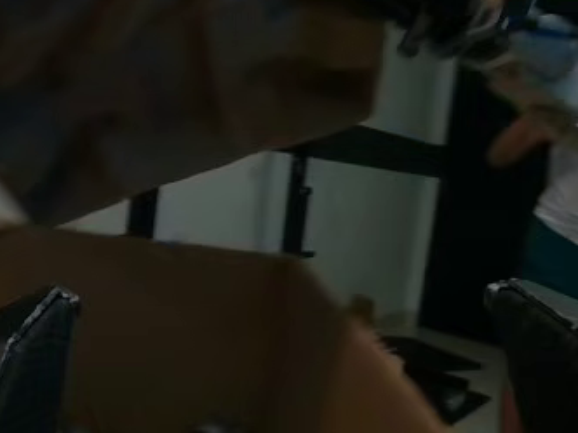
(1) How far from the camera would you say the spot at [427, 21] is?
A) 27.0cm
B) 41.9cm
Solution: B
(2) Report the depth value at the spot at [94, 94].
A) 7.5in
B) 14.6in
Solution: B
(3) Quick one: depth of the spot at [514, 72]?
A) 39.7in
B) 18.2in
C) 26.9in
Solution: B
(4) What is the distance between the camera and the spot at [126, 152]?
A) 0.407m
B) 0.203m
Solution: A
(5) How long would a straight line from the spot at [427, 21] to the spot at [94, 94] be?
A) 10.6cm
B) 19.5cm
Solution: B
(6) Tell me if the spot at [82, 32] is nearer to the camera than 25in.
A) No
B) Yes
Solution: B
